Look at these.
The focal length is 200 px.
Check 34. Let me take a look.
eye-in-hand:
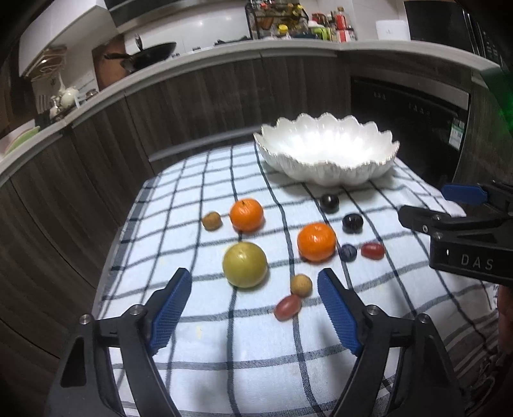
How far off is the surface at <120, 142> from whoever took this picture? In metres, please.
0.706 m

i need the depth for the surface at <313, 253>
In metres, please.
0.200 m

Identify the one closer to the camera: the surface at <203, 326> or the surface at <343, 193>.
the surface at <203, 326>

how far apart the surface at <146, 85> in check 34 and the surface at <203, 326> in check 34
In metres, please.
0.860 m

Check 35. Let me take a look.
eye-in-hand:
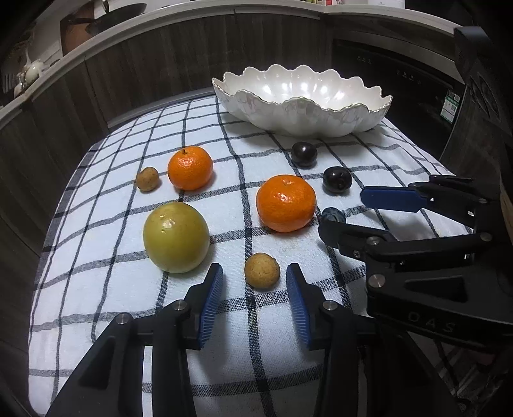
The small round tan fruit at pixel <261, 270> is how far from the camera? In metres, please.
0.113 m

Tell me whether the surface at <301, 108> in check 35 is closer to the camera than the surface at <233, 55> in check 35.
yes

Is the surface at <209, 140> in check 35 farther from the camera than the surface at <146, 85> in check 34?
no

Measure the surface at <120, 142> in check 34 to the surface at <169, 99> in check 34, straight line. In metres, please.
0.306 m

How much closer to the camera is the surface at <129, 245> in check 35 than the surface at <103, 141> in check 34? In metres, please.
0.523 m

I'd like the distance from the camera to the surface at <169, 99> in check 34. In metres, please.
0.649 m

